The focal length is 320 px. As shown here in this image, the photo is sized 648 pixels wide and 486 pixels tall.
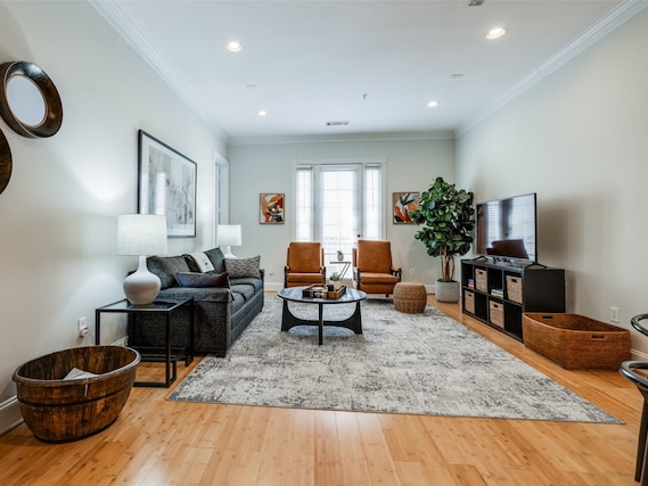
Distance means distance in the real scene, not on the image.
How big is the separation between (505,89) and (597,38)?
1.26 metres

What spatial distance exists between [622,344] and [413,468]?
88.8 inches

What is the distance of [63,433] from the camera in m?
1.59

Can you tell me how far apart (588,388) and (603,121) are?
2343 millimetres

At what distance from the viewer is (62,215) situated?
2.12 meters

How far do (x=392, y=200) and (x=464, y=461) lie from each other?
4.97 m

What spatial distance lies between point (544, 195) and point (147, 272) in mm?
4203

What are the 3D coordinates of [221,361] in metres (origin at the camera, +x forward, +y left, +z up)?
(2.67, 0.87, -1.01)

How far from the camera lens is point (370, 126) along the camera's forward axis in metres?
5.62

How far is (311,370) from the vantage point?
2.51m

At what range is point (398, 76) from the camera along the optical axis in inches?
150

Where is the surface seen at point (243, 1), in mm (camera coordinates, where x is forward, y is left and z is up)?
(2507, 648, 1926)

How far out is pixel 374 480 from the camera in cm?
140

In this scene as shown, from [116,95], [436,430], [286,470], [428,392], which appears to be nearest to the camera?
[286,470]

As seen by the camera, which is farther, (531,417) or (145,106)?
(145,106)

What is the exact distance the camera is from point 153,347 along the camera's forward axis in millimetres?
2649

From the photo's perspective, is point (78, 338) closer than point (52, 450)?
No

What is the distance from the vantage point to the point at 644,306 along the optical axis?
255 cm

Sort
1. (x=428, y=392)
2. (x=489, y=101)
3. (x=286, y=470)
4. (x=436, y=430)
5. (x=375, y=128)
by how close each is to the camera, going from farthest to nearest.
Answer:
(x=375, y=128) > (x=489, y=101) > (x=428, y=392) > (x=436, y=430) > (x=286, y=470)

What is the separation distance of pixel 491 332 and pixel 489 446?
2.22 meters

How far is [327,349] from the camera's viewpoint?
9.77ft

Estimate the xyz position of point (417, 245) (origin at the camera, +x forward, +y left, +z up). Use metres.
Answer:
(6.04, -1.78, -0.04)
